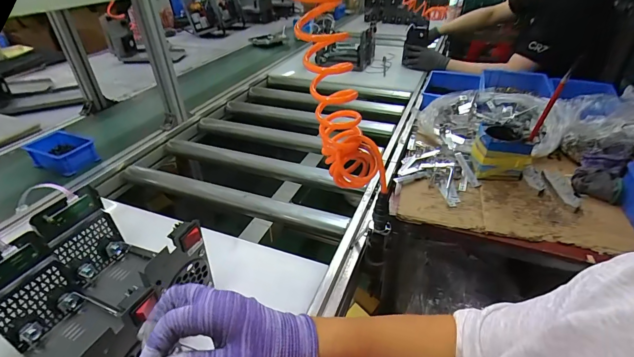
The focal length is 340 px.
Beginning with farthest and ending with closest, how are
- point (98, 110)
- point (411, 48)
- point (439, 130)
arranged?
point (411, 48) > point (98, 110) > point (439, 130)

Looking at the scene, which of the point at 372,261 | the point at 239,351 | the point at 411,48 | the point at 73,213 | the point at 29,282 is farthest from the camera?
the point at 411,48

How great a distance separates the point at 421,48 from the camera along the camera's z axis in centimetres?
123.9

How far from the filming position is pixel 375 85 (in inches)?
48.74

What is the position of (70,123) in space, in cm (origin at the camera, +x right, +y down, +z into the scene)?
(-72.4, -16.1, 99.8)

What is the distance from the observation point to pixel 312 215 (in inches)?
27.42

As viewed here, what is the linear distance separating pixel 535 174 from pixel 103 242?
2.848 feet

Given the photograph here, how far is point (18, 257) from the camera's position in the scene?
40.9 centimetres

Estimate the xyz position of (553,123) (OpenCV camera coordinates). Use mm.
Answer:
(559, -131, 804)

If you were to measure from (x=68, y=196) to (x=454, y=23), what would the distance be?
1.363 m

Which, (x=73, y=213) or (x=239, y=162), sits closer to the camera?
(x=73, y=213)

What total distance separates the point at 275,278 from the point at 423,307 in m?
0.476

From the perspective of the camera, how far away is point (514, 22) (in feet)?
4.272

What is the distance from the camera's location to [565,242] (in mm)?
617

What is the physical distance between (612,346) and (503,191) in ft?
1.957

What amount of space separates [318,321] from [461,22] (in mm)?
1322

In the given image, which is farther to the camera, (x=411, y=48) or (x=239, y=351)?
(x=411, y=48)

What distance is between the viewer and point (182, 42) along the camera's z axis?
5.250 ft

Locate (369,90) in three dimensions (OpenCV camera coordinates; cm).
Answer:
(18.9, -31.7, 122.8)

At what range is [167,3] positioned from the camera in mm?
1724

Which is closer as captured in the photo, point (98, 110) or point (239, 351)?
point (239, 351)

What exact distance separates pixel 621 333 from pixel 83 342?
568 millimetres

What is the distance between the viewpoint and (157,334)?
0.266m
